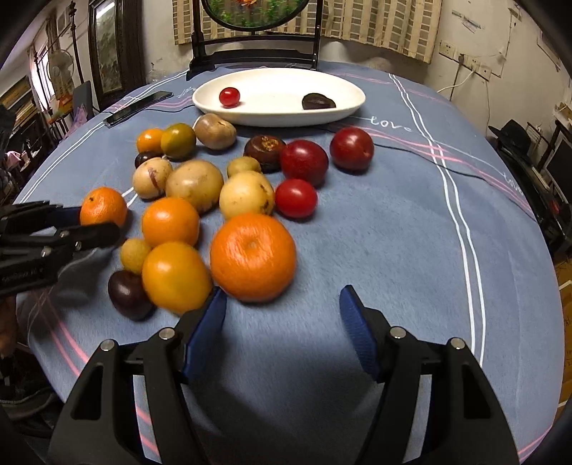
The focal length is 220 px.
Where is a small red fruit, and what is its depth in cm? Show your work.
Location: (296, 197)
Opposite edges: (296, 179), (296, 218)
Apparent size = 218 - 179 = 39 px
Real size ≈ 2.7 cm
Distance from the camera = focal length · real size / apparent size = 220 · 2.7 / 39 = 15.2 cm
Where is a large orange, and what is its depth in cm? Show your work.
Location: (253, 250)
Opposite edges: (253, 213), (253, 302)
Apparent size = 302 - 213 = 89 px
Real size ≈ 4.4 cm
Distance from the camera = focal length · real size / apparent size = 220 · 4.4 / 89 = 10.9 cm
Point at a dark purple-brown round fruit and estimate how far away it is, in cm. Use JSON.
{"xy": [126, 291], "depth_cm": 9.4}
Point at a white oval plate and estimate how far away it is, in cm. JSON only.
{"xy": [271, 92], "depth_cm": 31.2}
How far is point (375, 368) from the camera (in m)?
0.06
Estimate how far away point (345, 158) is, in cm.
17.8
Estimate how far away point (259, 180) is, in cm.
13.5
